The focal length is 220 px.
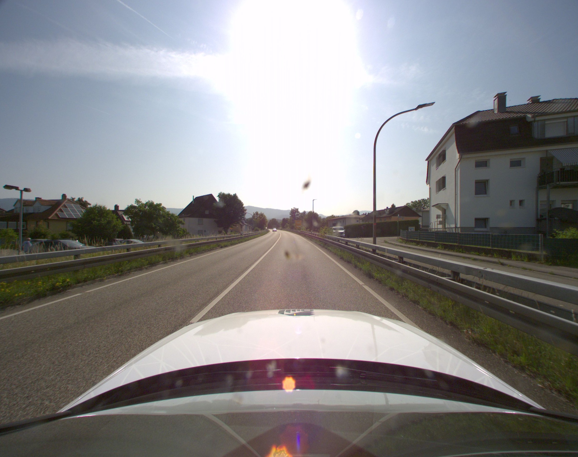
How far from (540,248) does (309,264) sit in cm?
1136

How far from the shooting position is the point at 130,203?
23677 millimetres

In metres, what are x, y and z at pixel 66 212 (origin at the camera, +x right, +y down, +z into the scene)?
(-40.81, -2.60, 38.92)

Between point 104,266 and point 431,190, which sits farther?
point 431,190

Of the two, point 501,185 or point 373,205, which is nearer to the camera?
point 373,205

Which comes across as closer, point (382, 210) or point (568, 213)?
point (568, 213)

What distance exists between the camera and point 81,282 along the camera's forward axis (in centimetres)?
618

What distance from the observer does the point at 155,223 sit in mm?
24731

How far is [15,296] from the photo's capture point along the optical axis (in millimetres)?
4686

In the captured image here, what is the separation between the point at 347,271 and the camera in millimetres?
7440

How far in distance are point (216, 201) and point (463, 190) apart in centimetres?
5556

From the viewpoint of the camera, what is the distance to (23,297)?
15.5 feet

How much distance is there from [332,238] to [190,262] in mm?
9686

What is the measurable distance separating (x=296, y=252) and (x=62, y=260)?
32.4 ft

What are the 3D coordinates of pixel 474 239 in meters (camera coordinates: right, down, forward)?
(11.91, 0.82, 14.20)

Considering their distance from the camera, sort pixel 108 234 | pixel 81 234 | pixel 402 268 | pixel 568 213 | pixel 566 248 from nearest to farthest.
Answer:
pixel 402 268 < pixel 566 248 < pixel 568 213 < pixel 81 234 < pixel 108 234

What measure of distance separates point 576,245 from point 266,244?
19.6 m

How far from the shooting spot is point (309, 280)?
20.4 ft

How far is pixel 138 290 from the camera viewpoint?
220 inches

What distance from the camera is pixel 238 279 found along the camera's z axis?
6423 mm

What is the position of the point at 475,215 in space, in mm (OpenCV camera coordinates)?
(15089, -948, 17920)

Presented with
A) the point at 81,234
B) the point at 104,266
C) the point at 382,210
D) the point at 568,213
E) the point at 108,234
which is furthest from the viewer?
the point at 382,210

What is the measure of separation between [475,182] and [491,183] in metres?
4.45
